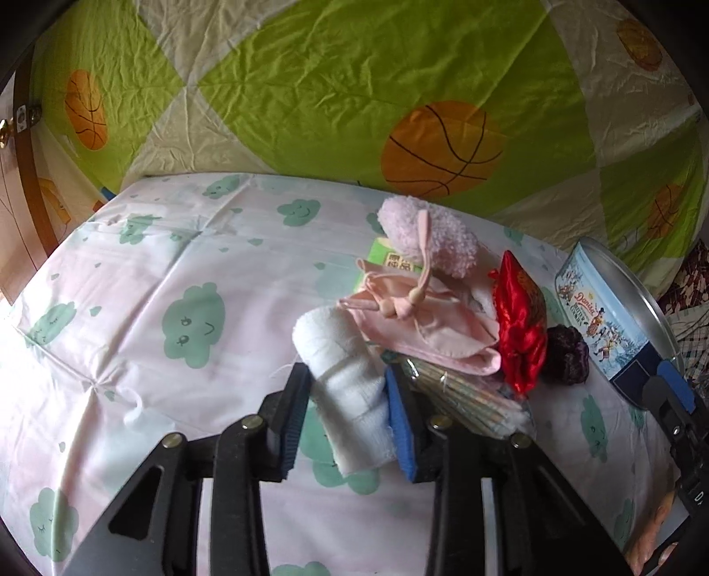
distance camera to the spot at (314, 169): 31 centimeters
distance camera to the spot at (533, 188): 30 centimeters
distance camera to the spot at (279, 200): 29 centimeters
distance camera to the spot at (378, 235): 27 centimeters
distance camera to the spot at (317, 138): 27 centimeters
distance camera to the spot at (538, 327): 11 centimeters
